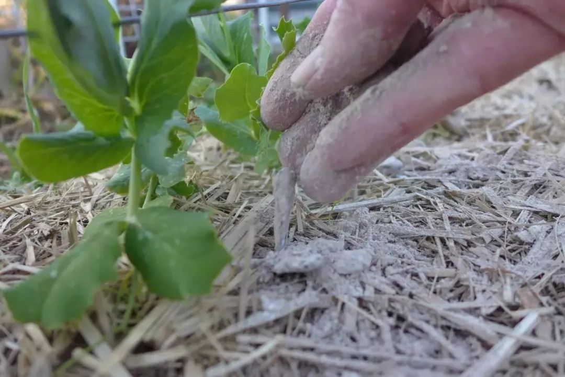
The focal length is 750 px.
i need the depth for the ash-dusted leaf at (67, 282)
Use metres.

Somewhere near 0.206 metres.

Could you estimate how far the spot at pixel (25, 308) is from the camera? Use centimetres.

20.4 centimetres or so.

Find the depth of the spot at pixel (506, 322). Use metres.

Depth: 0.222 metres.

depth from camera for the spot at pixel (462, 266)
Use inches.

9.6 inches or so.

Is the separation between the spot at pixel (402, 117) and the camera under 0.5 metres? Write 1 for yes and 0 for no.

1

